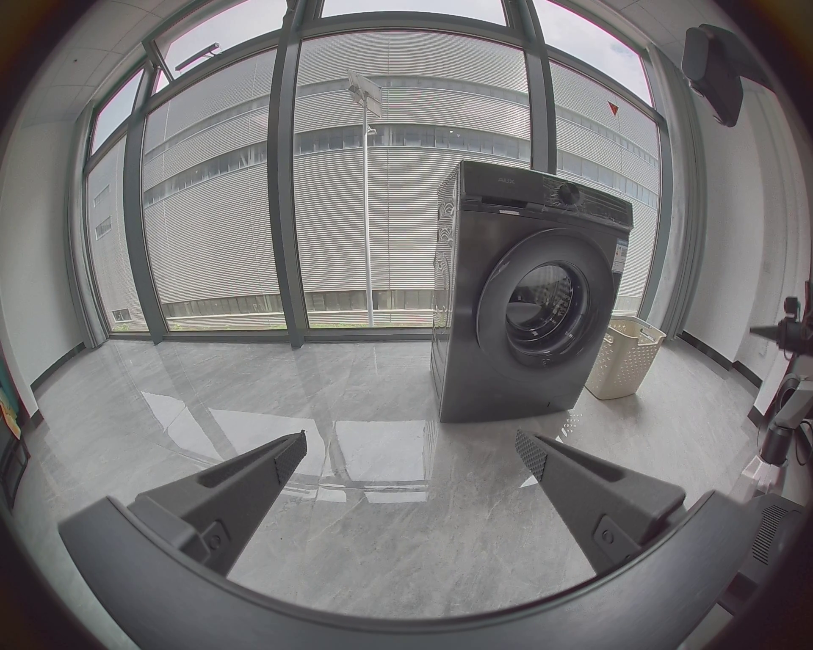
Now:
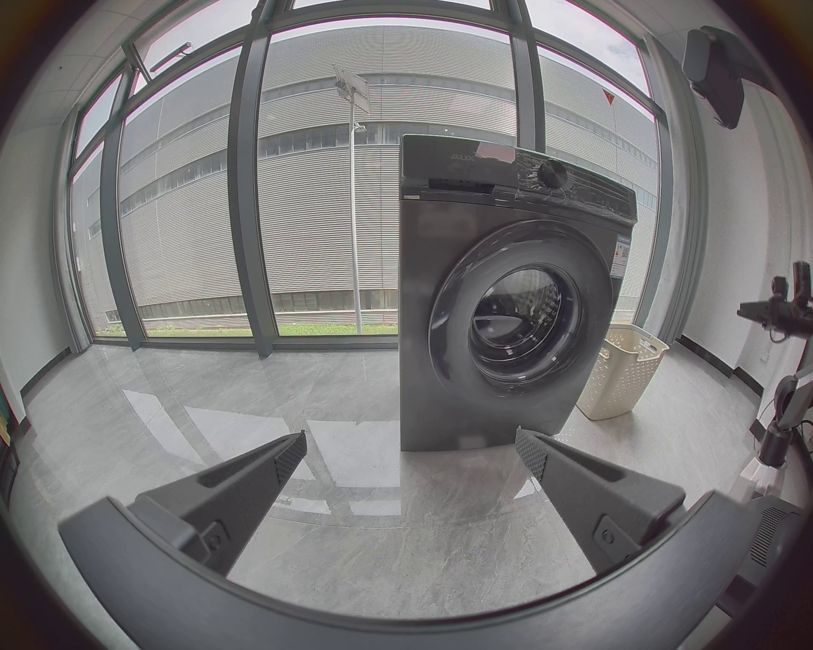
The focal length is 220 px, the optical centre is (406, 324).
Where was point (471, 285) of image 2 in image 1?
[505, 279]
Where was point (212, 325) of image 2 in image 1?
[241, 318]
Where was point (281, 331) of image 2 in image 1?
[311, 324]
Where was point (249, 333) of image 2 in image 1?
[282, 325]
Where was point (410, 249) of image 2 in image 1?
[465, 248]
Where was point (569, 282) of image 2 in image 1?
[579, 275]
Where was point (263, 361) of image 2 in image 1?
[296, 351]
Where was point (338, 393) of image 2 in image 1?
[375, 377]
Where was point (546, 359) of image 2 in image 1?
[562, 338]
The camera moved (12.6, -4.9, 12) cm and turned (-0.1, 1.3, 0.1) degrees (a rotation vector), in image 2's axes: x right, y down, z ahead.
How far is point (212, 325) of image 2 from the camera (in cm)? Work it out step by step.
Same point in image 1: (241, 318)
Lens distortion: too large to triangulate
Depth by eye ≈ 125.1 cm
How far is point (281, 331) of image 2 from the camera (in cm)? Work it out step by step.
Same point in image 1: (311, 324)
Lens distortion: too large to triangulate
Depth by eye ≈ 130.9 cm
